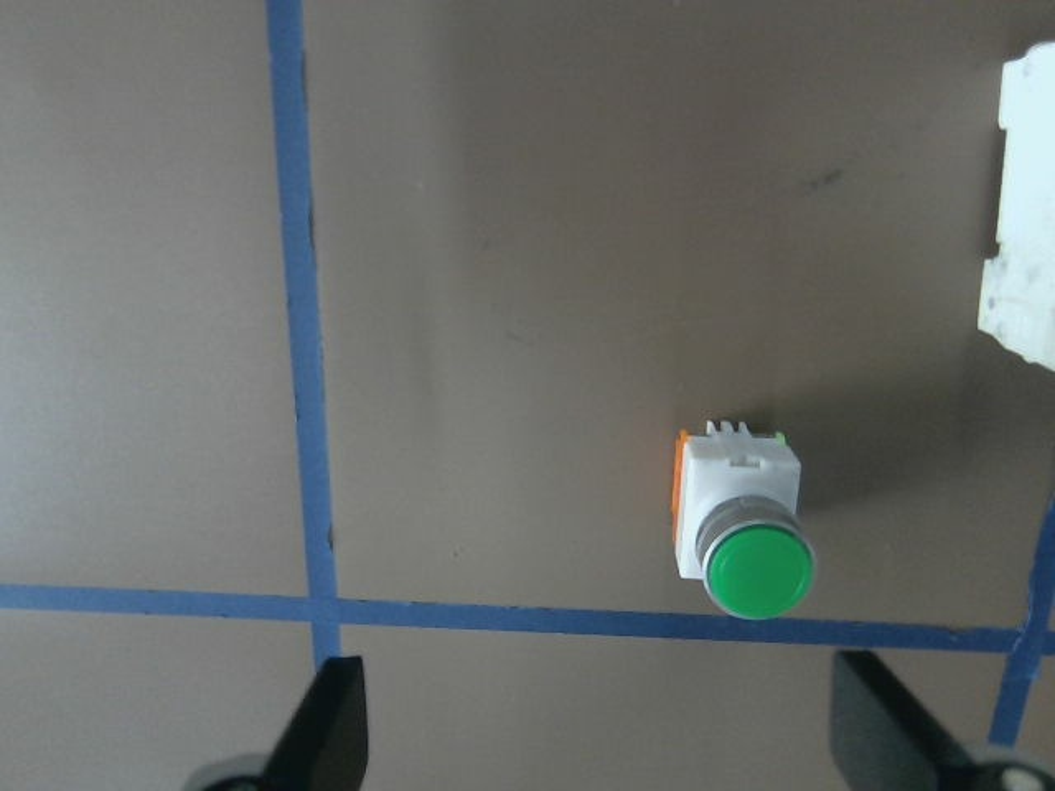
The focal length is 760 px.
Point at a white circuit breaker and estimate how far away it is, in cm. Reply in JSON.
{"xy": [1027, 213], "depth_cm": 20.2}
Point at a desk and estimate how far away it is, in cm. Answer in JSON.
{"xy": [497, 299], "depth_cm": 23.2}
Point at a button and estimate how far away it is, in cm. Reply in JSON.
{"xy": [750, 533], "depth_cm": 18.4}
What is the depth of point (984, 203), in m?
0.215
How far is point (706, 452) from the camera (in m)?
0.214
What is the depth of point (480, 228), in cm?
22.6
